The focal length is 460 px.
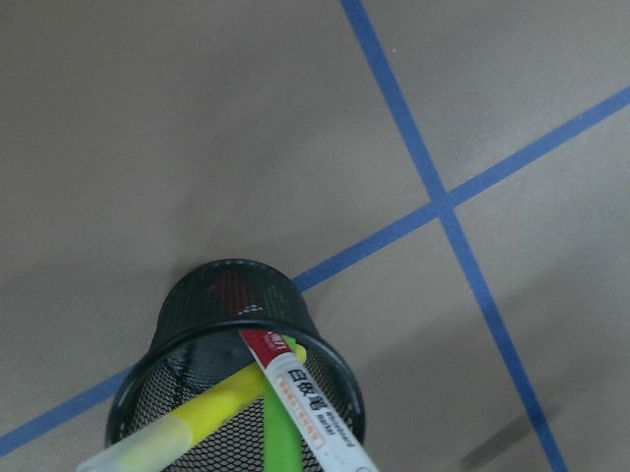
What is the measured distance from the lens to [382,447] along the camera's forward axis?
27.1cm

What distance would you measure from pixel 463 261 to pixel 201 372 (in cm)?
15.3

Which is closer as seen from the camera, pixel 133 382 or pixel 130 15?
pixel 133 382

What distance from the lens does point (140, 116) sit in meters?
0.214

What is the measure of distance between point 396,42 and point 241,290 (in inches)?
5.68

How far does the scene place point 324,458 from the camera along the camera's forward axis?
0.127 m

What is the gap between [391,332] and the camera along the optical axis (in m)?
0.258

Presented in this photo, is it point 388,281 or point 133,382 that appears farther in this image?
point 388,281

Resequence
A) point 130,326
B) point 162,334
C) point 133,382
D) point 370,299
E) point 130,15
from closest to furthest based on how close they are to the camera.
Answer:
1. point 133,382
2. point 162,334
3. point 130,15
4. point 130,326
5. point 370,299

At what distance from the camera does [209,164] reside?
224 millimetres

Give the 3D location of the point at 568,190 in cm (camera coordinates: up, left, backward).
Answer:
(2.7, -14.5, -26.1)

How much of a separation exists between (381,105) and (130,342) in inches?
6.93

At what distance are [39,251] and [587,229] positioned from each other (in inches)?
11.62

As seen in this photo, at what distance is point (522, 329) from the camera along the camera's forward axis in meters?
0.272

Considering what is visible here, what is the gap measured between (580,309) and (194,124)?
246 millimetres

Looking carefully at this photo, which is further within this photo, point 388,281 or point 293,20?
point 388,281

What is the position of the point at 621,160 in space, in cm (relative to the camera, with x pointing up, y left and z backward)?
(4.5, -17.7, -26.3)

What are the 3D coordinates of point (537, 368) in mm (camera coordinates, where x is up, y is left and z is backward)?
(-80, -136, -279)

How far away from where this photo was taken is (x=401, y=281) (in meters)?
0.253

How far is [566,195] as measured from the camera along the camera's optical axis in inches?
10.27

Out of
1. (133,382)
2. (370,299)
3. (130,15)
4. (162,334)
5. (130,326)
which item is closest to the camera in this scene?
(133,382)

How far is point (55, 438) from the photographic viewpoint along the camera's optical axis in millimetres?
235

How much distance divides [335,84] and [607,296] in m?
0.209
